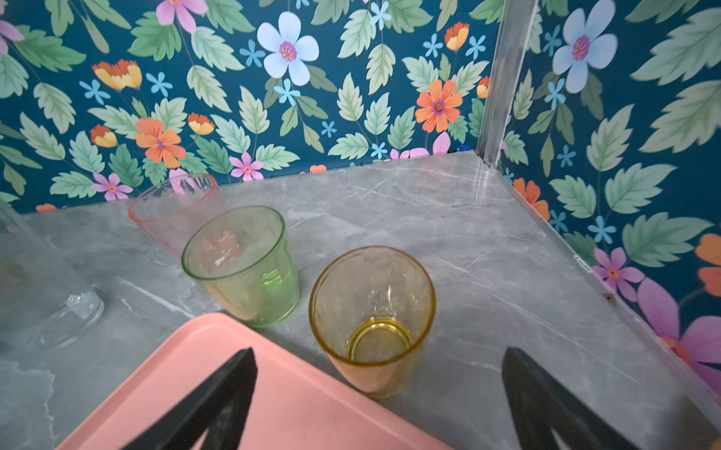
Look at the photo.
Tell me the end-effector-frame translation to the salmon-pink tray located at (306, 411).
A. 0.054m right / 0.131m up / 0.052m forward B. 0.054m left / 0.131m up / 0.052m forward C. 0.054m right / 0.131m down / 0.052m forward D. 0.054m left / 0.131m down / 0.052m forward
D. 0.054m left / 0.131m down / 0.052m forward
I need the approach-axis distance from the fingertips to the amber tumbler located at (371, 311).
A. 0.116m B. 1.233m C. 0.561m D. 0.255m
A. 0.116m
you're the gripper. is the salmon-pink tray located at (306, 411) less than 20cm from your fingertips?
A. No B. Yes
B. Yes
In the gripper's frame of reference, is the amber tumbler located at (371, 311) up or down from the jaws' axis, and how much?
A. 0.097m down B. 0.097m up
A. 0.097m down
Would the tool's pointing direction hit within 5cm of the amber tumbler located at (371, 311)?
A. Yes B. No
B. No
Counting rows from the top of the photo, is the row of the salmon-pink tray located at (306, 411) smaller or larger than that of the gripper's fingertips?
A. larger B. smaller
A. larger
